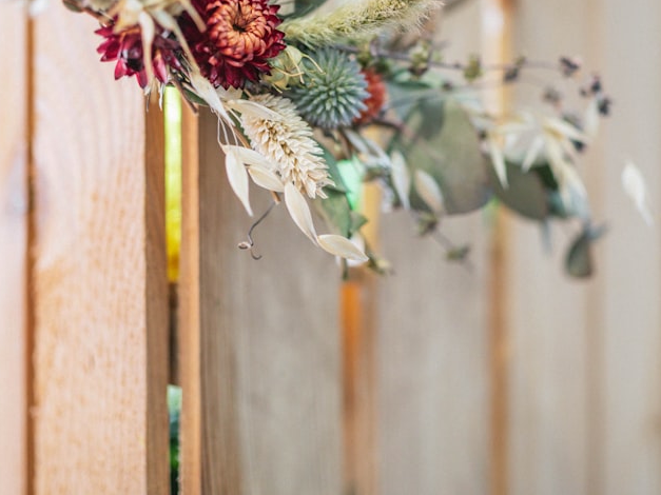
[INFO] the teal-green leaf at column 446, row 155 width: 3.8 centimeters
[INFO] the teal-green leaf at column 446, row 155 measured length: 6.0 centimeters
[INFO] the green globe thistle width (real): 3.4 centimeters
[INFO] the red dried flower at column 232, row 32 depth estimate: 45.3 centimeters
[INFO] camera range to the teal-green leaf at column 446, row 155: 58.4 centimeters
